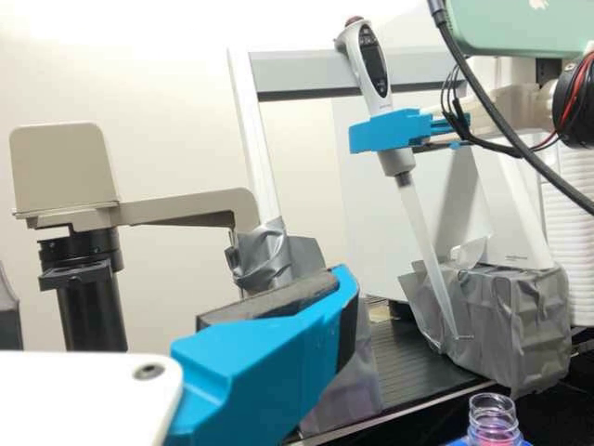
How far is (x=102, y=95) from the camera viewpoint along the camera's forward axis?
1213 millimetres

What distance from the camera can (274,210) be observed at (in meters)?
0.371

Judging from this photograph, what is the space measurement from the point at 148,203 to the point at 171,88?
1.037 meters

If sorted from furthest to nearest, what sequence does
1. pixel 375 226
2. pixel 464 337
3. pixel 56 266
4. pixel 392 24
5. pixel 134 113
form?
pixel 134 113 > pixel 375 226 > pixel 392 24 > pixel 464 337 > pixel 56 266

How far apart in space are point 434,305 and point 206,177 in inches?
36.79

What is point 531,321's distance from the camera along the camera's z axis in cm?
41.5

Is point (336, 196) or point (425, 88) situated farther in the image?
point (336, 196)

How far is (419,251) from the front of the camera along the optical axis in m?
0.603

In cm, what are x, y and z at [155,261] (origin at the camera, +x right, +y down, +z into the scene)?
(-43.8, 11.9, 125.8)

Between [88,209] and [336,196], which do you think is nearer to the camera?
[88,209]

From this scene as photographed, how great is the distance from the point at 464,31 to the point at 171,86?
115.1 cm

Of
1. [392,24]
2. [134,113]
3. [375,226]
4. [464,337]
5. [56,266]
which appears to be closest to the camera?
[56,266]

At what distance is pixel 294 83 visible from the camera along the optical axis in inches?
16.84

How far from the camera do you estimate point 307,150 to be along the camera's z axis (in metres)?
1.287

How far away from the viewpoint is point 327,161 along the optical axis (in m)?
1.306

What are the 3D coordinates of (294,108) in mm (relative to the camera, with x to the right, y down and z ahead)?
(-8, -369, 1303)

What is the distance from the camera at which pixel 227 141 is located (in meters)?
1.310

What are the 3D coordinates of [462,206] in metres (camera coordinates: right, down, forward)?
(0.218, -0.022, 0.538)

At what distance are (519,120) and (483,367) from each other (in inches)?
10.64

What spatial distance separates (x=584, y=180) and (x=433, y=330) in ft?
0.797

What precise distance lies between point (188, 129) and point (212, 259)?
1.372 ft

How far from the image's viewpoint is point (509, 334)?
0.406 metres
